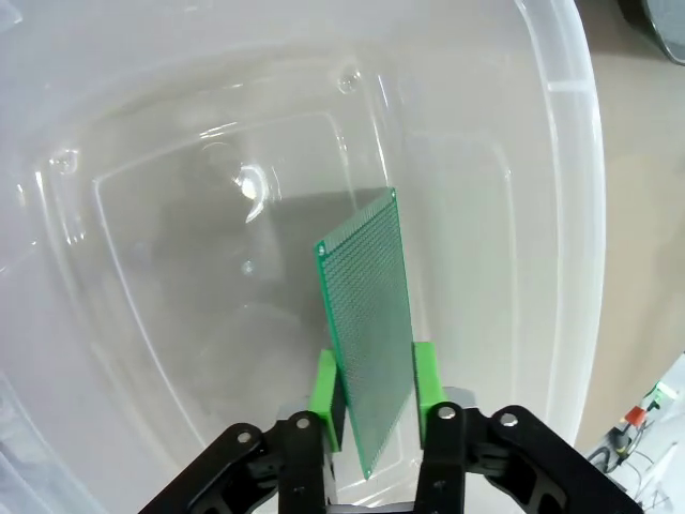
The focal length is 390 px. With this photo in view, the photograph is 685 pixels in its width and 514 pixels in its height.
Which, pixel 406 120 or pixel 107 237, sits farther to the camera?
pixel 406 120

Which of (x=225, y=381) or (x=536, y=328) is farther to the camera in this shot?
(x=225, y=381)

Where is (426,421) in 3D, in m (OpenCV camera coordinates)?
(0.023, 0.044, 0.100)

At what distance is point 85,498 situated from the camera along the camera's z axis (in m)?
0.173

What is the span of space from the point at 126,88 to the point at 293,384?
169mm

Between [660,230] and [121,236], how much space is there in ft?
1.554

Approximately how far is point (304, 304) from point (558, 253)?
12.0cm

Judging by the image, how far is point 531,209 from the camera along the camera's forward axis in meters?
0.129

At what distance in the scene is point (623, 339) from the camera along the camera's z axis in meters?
0.337

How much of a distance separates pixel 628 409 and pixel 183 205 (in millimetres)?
582

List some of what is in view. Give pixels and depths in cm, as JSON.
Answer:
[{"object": "green PCB", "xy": [369, 322], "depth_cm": 14.7}, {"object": "box floor", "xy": [194, 278], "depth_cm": 16.9}]

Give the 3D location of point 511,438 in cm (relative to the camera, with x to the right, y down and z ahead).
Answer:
(4.3, 4.5, 8.6)

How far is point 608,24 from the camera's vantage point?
22.3cm

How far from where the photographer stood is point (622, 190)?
0.889ft

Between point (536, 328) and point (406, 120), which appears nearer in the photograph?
point (536, 328)

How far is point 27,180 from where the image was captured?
127 millimetres

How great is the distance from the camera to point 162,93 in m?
0.142

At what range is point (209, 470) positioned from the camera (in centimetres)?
8.5
